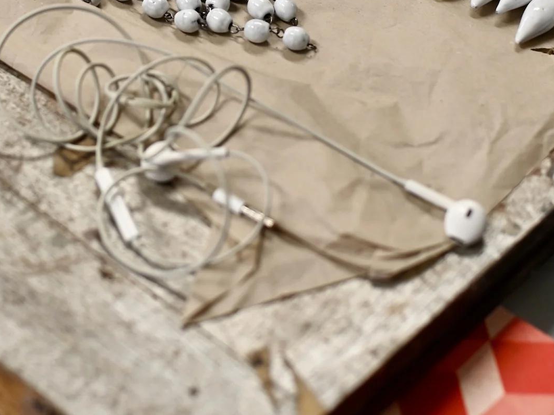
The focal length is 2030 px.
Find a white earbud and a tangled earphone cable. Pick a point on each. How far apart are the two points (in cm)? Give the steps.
White earbud: pixel (175, 159), depth ≈ 75.4 cm
Tangled earphone cable: pixel (166, 134), depth ≈ 77.7 cm
Offset in the image plane ≈ 0.8 cm
Depth offset = 77.7 - 75.4 = 2.3 cm
Distance = √(offset in the image plane² + depth offset²) = √(0.8² + 2.3²) = 2.4 cm
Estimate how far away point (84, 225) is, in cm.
75.3
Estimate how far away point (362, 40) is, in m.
0.820
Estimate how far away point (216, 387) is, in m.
0.701
